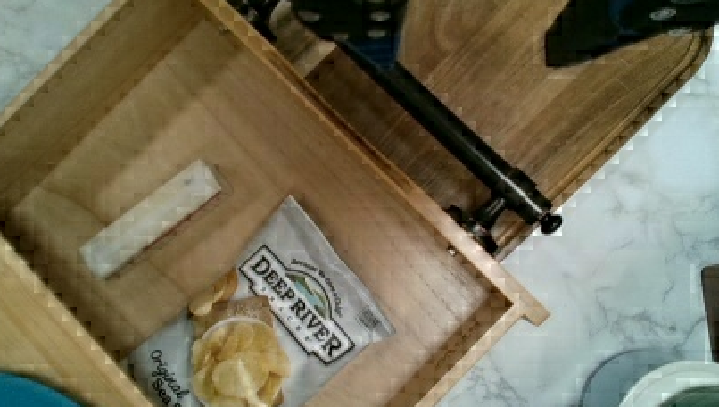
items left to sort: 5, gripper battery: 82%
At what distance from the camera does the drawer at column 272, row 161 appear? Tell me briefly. Roughly 17.9 inches.
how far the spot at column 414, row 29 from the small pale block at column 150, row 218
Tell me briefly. Estimated: 10.4 inches.
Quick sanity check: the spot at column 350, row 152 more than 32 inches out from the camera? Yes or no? no
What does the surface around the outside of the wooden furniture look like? It is a pale, white and grey surface with a marble pattern.
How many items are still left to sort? There are 5 items left to sort.
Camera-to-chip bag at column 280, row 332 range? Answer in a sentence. The camera is 15.9 inches from the chip bag at column 280, row 332.
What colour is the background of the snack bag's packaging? The snack bag's packaging is mostly silvery grey.
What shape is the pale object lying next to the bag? It is a long, narrow rectangular block.
